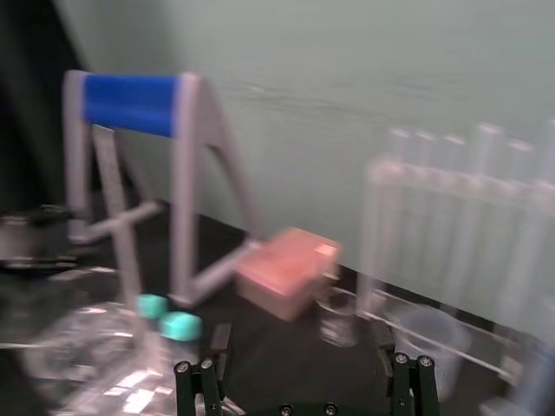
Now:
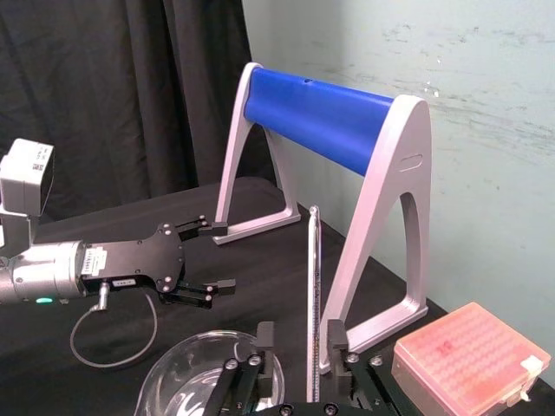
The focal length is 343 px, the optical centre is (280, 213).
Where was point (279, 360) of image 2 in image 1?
hidden
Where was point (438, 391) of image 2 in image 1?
[265, 283]
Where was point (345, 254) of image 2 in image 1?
[176, 201]
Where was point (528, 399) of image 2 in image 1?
[336, 278]
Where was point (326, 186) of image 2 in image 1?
hidden
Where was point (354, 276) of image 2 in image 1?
[186, 216]
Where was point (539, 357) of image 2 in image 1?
[333, 245]
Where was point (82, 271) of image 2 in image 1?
out of view
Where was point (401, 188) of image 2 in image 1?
[203, 141]
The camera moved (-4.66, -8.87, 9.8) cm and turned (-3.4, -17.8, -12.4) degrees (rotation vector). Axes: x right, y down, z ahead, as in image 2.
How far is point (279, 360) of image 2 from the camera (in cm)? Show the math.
Match in image 1: hidden, so can't triangulate
Estimated depth ≈ 38.0 cm
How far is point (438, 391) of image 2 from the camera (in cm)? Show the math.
Match in image 1: (265, 283)
Lens distortion: small
With the camera's turn undone = (265, 283) rotated by (3.4, 17.8, 12.4) degrees = (359, 271)
Disparity in y = 271 - 391 = -120 px
Pixels from centre = 271 - 213 = 58 px
Depth = (focal length × move down - pixels from centre × move ahead) / disparity = (343 × (-8.87) - 58 × 9.8) / (-120) = (-3042.41 - 568.4) / (-120) = -3610.81 / (-120) = 30.1 cm
